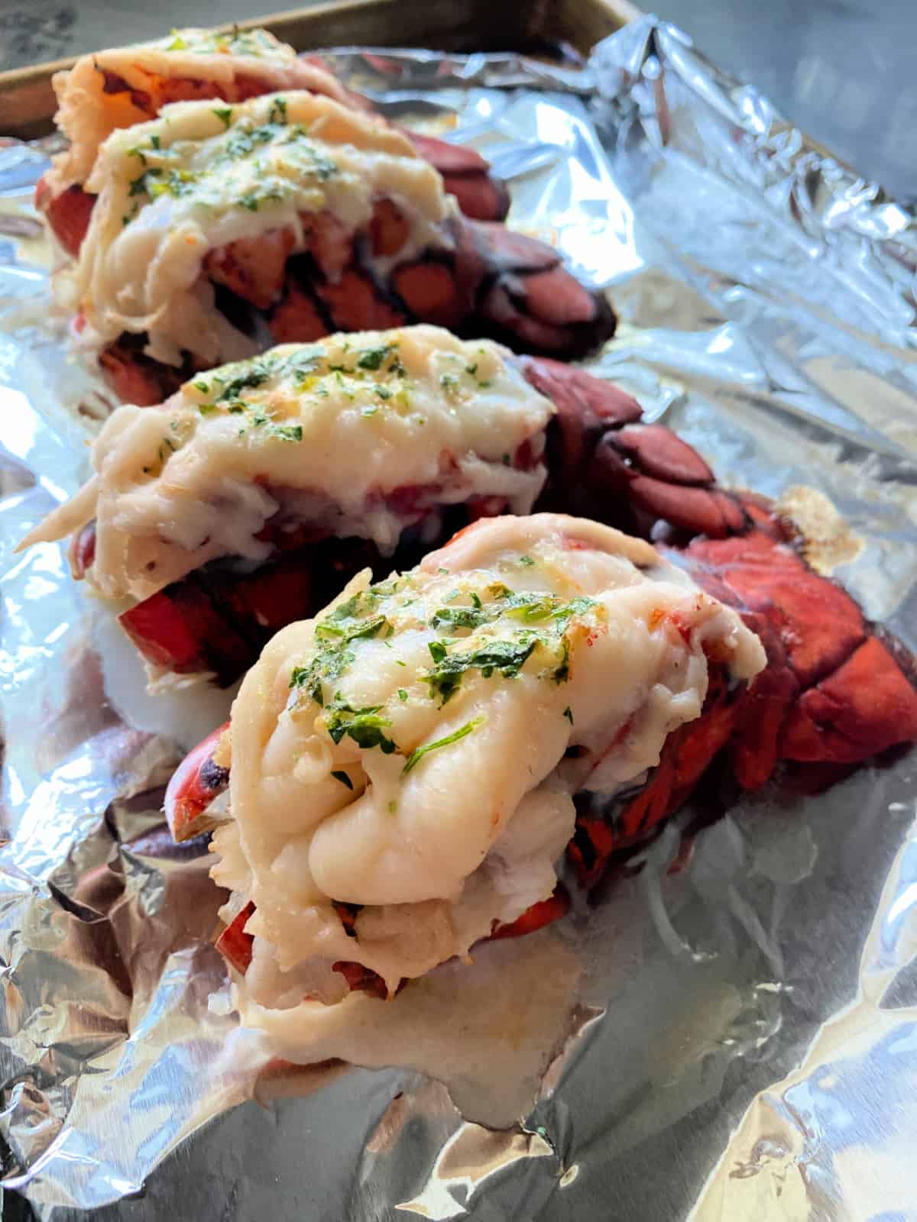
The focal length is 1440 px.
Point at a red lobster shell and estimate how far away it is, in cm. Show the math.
Pixel: (325, 562)
Endpoints: (130, 631), (688, 445)
Size in pixels = √((688 − 130)² + (631 − 445)²) = 588 px
Actual size ≈ 10.3 cm
Depth = focal length × actual size / size in pixels = 1440 × 10.3 / 588 = 25.2 cm
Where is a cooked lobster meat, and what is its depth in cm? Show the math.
Pixel: (344, 478)
Endpoints: (26, 541), (672, 434)
Size in pixels = √((672 − 26)² + (541 − 434)²) = 655 px
Actual size ≈ 10.3 cm
Depth = focal length × actual size / size in pixels = 1440 × 10.3 / 655 = 22.6 cm
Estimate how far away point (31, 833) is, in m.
0.225
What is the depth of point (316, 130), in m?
0.274
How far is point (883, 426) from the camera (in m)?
0.282
